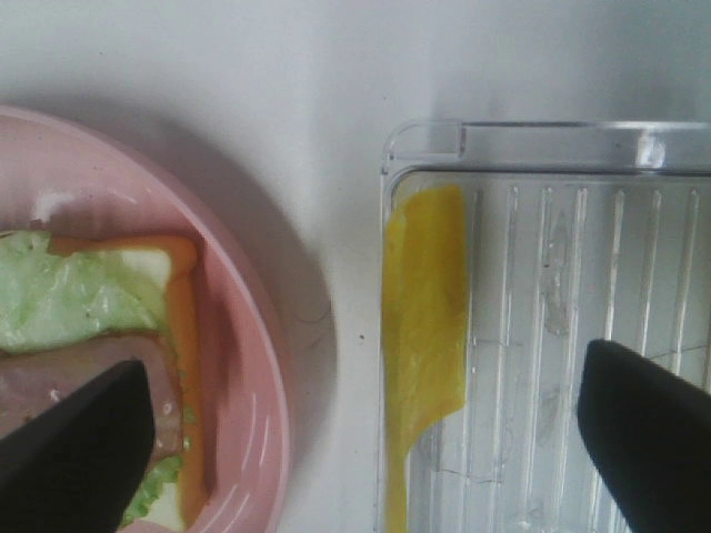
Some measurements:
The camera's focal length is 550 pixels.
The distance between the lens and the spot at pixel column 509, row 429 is 20.1 centimetres.
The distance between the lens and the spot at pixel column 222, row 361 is 20.8 centimetres.
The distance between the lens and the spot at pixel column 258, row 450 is 20.9 centimetres.
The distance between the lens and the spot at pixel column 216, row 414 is 21.2 centimetres.
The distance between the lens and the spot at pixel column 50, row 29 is 20.2 centimetres.
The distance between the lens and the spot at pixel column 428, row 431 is 20.5 centimetres.
